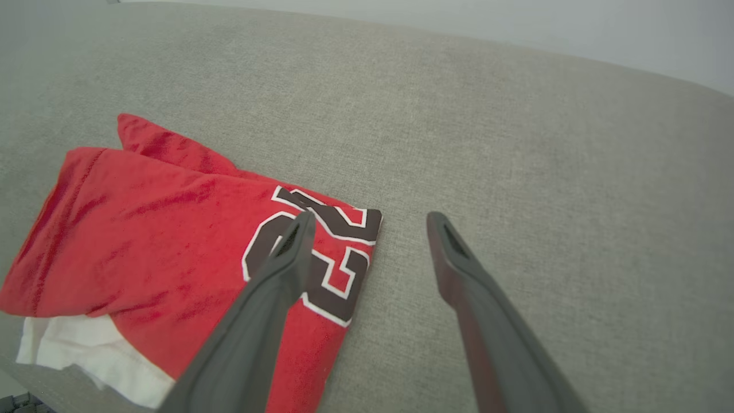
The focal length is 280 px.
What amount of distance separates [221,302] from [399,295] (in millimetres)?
106

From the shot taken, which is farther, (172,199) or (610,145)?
(610,145)

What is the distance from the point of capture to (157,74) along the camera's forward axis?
12.55 inches

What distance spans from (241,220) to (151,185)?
70 mm

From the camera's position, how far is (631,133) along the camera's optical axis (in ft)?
0.837

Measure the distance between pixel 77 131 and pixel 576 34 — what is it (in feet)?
2.370

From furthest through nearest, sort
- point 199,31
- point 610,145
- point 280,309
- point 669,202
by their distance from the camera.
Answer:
point 199,31 → point 610,145 → point 669,202 → point 280,309

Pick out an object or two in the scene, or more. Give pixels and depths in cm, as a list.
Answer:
- garment [143,241]: 17.1 cm

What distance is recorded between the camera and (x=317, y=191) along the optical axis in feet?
0.726

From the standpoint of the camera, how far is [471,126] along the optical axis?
0.256m

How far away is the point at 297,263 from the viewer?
0.277 ft

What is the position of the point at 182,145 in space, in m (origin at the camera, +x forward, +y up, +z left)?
(0.215, 0.045, 0.142)

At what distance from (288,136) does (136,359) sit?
191 mm

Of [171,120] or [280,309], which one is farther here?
[171,120]

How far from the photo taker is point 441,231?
0.097 meters

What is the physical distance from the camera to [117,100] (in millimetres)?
296

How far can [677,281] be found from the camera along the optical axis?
0.181 metres

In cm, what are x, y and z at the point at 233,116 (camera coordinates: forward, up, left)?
(27.1, 8.5, 12.8)
